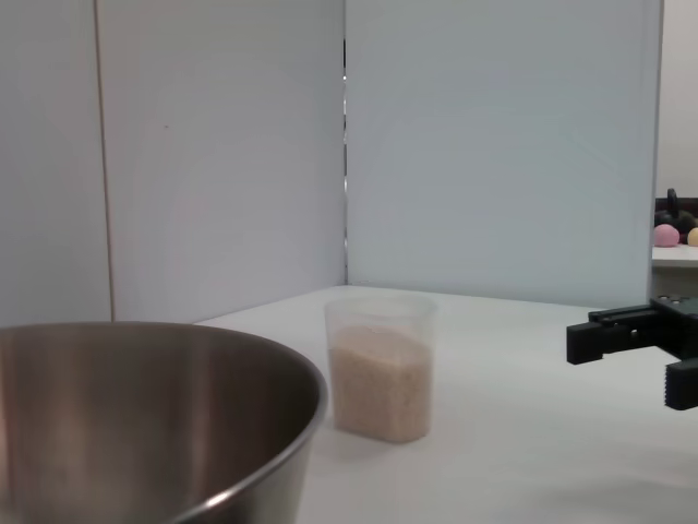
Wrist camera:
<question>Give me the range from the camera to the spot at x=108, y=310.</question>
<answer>Looks like 62 centimeters.</answer>
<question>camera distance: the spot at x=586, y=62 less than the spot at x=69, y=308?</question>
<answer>no</answer>
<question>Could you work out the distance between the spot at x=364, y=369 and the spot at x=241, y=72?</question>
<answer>It's about 47 centimeters.</answer>
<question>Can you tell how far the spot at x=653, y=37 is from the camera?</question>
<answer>69 centimeters from the camera.</answer>
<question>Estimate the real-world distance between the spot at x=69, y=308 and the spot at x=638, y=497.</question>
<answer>47 centimeters</answer>
